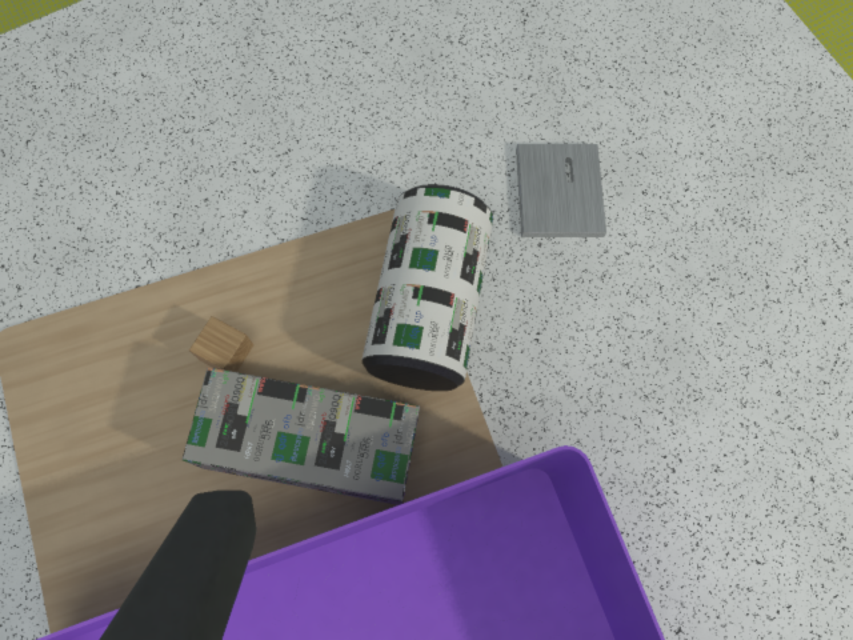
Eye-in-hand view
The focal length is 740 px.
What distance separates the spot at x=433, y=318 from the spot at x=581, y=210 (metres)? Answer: 0.161 metres
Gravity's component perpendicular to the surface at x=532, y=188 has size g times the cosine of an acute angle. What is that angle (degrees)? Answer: 0 deg
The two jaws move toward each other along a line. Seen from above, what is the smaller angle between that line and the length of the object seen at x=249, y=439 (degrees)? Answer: 11 deg
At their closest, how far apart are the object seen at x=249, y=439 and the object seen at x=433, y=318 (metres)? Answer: 0.019 metres
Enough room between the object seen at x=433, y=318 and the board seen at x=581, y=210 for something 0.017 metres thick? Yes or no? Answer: yes
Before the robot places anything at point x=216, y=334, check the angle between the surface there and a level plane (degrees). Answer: 0 deg
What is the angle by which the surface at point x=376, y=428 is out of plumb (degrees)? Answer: 90 deg
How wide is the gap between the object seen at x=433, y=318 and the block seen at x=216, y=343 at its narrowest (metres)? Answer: 0.077 metres
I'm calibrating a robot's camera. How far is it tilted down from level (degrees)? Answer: 73 deg
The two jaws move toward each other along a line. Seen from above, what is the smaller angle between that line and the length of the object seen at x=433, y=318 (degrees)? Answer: 79 deg
